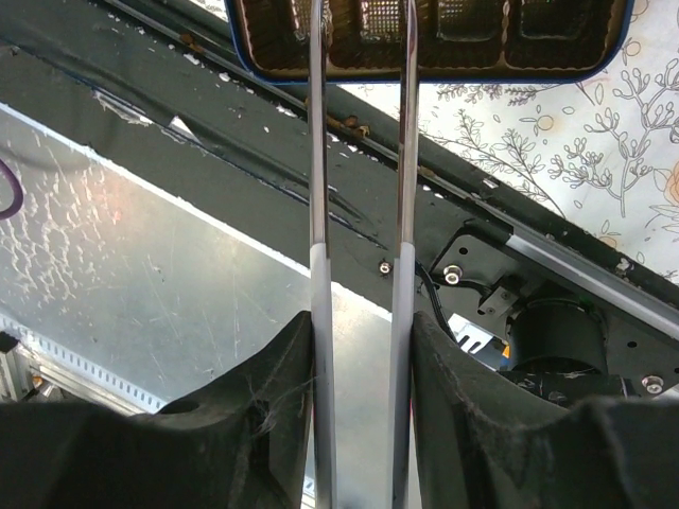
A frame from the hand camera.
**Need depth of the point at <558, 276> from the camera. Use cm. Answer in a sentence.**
The distance between the lens and the point at <558, 276> is 31 cm.

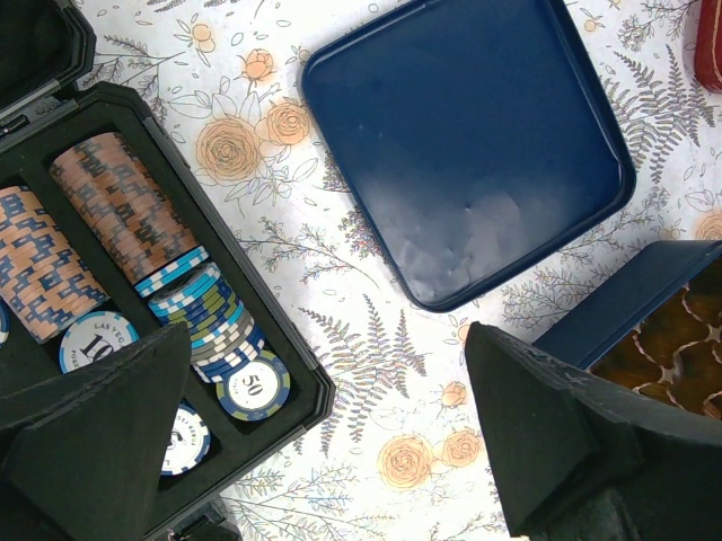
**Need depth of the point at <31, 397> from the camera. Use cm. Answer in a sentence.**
The distance between the lens and the point at <31, 397> is 8 cm.

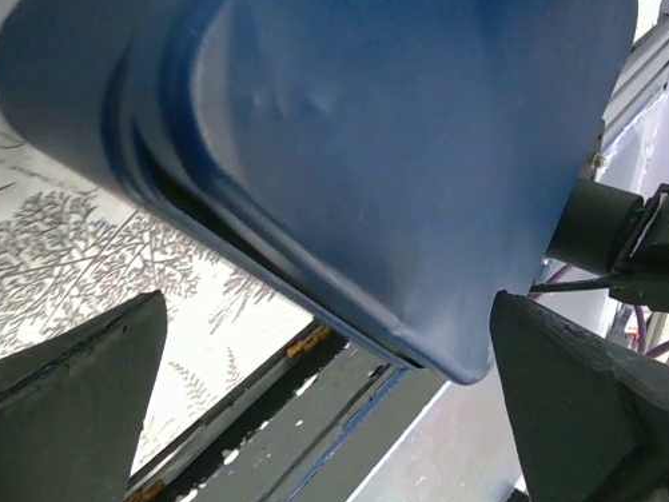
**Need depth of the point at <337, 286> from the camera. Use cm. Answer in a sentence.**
The distance between the lens and the point at <337, 286> is 14 cm.

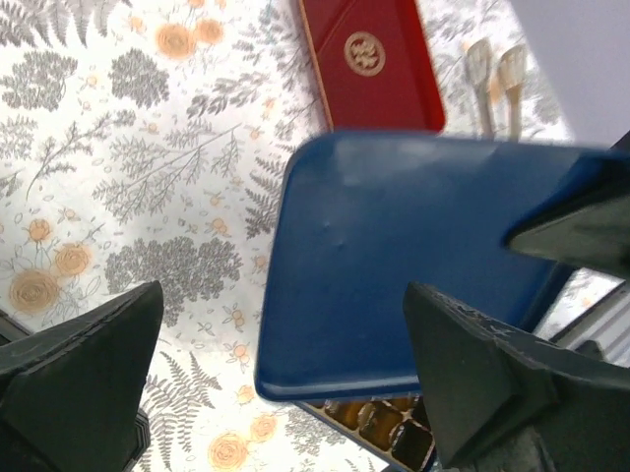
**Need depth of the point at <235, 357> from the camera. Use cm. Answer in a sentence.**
The distance between the lens and the point at <235, 357> is 42 cm.

